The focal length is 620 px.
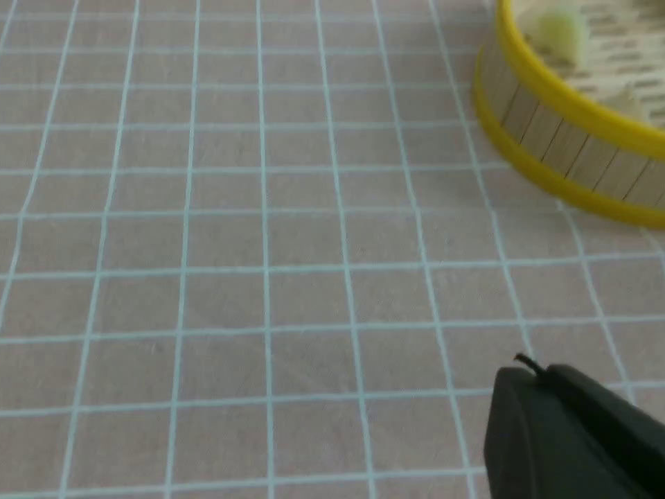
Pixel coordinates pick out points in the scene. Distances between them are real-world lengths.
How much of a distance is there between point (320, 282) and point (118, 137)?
0.575ft

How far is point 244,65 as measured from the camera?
47.1 centimetres

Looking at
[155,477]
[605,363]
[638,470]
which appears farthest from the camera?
[605,363]

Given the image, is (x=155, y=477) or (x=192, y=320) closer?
(x=155, y=477)

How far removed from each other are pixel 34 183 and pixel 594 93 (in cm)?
37.8

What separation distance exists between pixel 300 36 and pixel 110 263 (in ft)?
0.81

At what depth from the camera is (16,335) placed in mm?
325

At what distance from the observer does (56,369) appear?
0.32 metres

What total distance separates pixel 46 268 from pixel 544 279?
0.956 ft

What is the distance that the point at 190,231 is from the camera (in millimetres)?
377

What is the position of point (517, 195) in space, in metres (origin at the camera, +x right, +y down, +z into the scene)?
(0.120, -0.035, 0.419)

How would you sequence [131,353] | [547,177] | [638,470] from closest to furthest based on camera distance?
1. [638,470]
2. [131,353]
3. [547,177]

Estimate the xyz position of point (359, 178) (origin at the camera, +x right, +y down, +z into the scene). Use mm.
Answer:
(18, -47, 415)

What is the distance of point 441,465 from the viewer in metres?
0.31

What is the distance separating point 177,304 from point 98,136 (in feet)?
0.48

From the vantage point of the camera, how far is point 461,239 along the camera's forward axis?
1.293ft

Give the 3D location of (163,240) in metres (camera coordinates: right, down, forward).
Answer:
(-0.101, -0.005, 0.370)

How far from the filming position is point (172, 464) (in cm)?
29.5

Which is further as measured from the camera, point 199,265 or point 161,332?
point 199,265

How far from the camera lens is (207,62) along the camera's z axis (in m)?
0.47

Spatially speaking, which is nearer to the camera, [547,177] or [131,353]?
[131,353]

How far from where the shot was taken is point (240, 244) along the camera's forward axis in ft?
1.23

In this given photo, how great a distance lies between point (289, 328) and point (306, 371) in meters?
0.03
